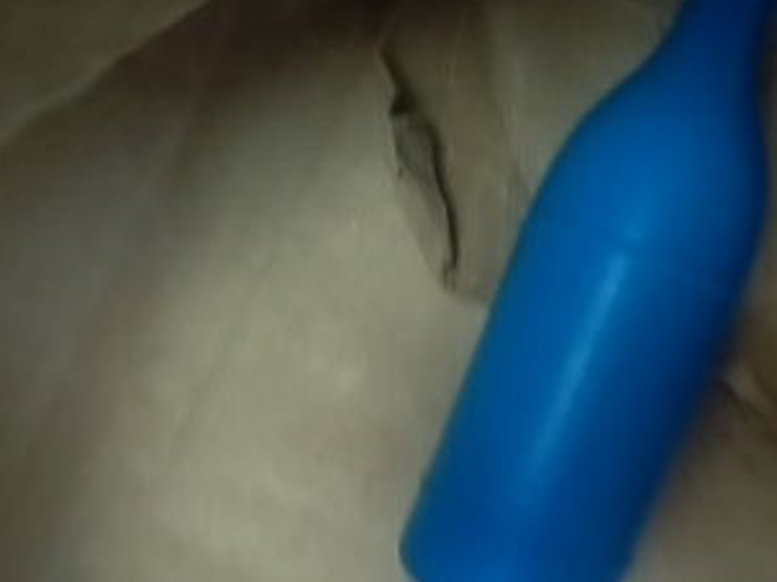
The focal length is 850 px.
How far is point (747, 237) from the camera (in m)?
0.114
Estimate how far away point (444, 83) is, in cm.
13.8
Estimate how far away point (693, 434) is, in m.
0.142
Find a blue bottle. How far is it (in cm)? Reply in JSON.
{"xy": [621, 296], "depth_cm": 11.0}
